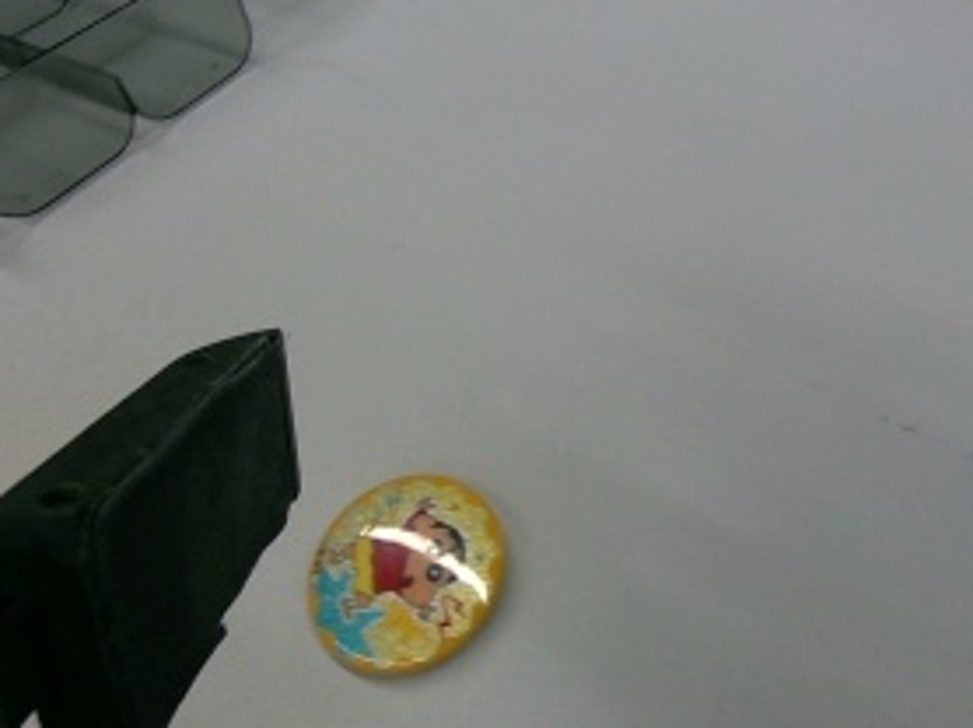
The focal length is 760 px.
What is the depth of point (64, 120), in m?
0.26
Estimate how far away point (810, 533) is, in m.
0.17
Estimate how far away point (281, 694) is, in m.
0.15
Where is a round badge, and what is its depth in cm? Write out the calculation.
Pixel: (411, 558)
Endpoints: (330, 652), (481, 501)
Size in the image = √((481 - 330)² + (652 - 501)²) = 214 px
Physical size ≈ 4.4 cm
Depth = focal length × physical size / size in the image = 760 × 4.4 / 214 = 15.6 cm
